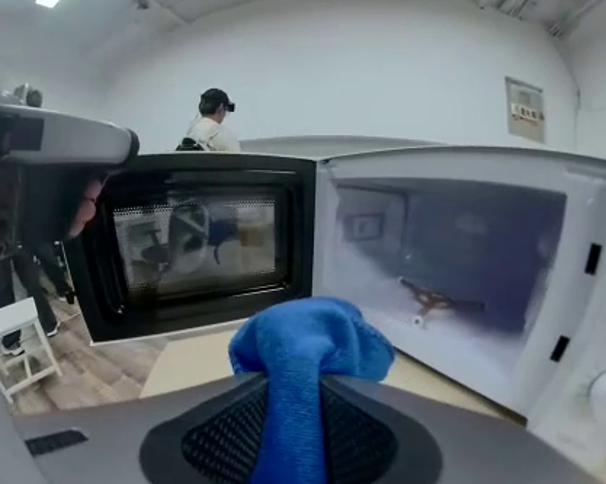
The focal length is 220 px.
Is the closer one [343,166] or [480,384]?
[480,384]

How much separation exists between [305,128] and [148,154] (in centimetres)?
187.5

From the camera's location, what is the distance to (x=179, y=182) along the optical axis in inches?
9.73

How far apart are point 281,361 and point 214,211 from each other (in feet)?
0.79

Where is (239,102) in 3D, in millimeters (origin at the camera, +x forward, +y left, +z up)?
(1919, 602, 1363)

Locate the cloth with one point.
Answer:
[307,348]

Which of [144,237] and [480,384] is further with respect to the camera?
[144,237]

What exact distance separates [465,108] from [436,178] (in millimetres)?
2116

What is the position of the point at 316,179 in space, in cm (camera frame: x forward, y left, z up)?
(32.6, -2.0, 9.4)

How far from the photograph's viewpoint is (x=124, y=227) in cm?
22.9

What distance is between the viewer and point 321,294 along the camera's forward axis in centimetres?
36.1

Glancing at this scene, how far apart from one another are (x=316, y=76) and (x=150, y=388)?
7.433ft

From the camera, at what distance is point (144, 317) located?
9.63 inches

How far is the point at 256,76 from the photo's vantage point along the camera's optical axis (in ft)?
5.99

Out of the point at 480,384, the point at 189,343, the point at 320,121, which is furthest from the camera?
the point at 320,121

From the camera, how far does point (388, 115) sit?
5.517 feet

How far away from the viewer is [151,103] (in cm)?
208.3

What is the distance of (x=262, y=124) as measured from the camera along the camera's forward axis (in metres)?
1.92
